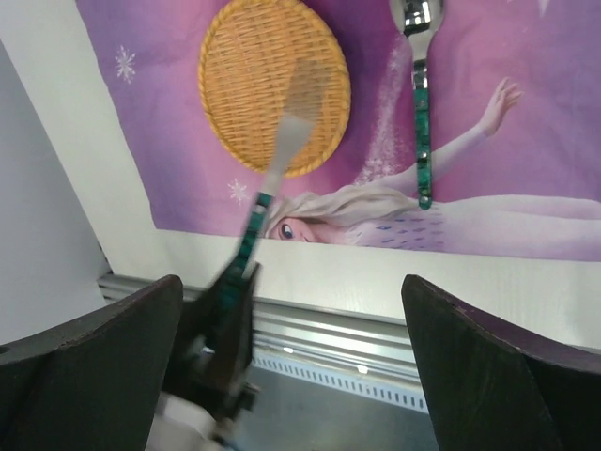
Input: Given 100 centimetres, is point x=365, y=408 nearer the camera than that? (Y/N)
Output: Y.
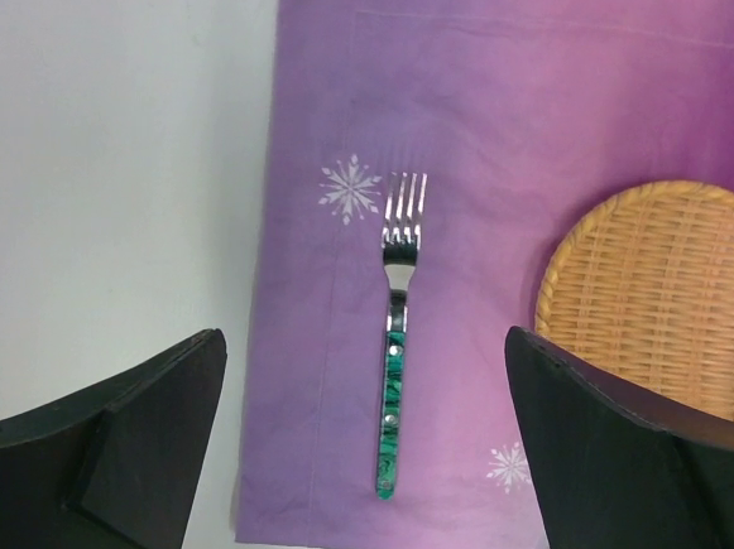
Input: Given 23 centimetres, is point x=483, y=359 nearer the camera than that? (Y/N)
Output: N.
